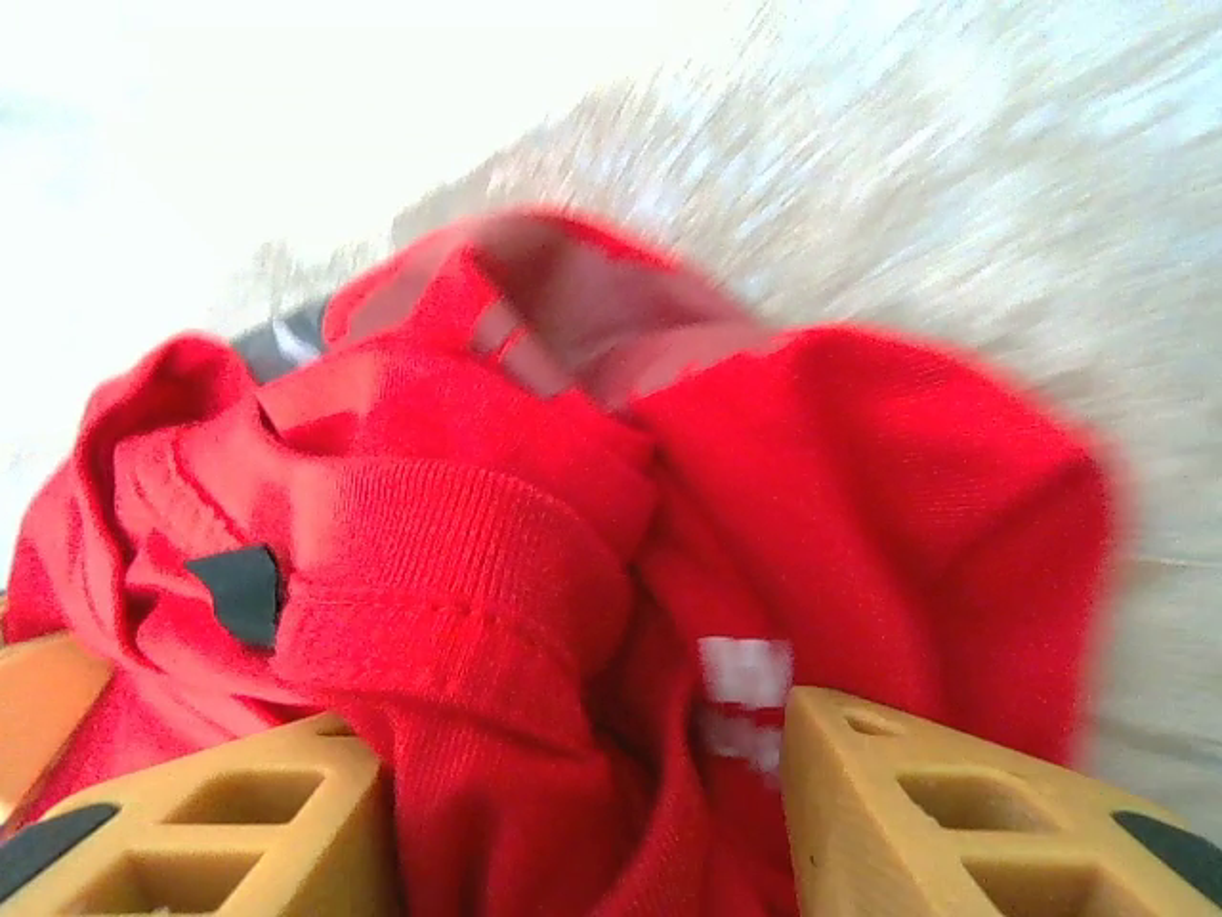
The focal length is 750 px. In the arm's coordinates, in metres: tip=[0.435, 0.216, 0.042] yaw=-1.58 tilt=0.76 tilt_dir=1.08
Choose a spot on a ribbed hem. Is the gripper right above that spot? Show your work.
Ribbed hem: pixel (459, 554)
Where the gripper would land: (612, 725)
Gap right in the image: about -0.001 m
Gap up in the image: about 0.026 m
Image right, in the arm's axes = (cos(yaw), sin(yaw)) = (cos(-1.58), sin(-1.58)) = (-0.009, -1.000)
Image up, in the arm's axes = (-sin(yaw), cos(yaw)) = (1.000, -0.009)
Move = gap right * image right + gap up * image up = -0.001 * (-0.009, -1.000) + 0.026 * (1.000, -0.009) = (0.026, 0.001) m
Goal = tip + move = (0.435, 0.216) + (0.026, 0.001) = (0.461, 0.217) m
Distance to move = sqrt(0.026^2 + 0.001^2) = 0.026 m
Lined up (within 0.02 m)? 0.026 >= 0.02, so no
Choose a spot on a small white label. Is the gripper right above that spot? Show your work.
Small white label: pixel (741, 698)
Where the gripper would land: (612, 725)
Gap right in the image: about 0.014 m
Gap up in the image: about 0.005 m
Image right, in the arm's axes = (cos(yaw), sin(yaw)) = (cos(-1.58), sin(-1.58)) = (-0.009, -1.000)
Image up, in the arm's axes = (-sin(yaw), cos(yaw)) = (1.000, -0.009)
Move = gap right * image right + gap up * image up = 0.014 * (-0.009, -1.000) + 0.005 * (1.000, -0.009) = (0.005, -0.014) m
Goal = tip + move = (0.435, 0.216) + (0.005, -0.014) = (0.440, 0.202) m
Distance to move = sqrt(0.005^2 + (-0.014)^2) = 0.015 m
Lined up (within 0.02 m)? 0.015 < 0.02, so yes
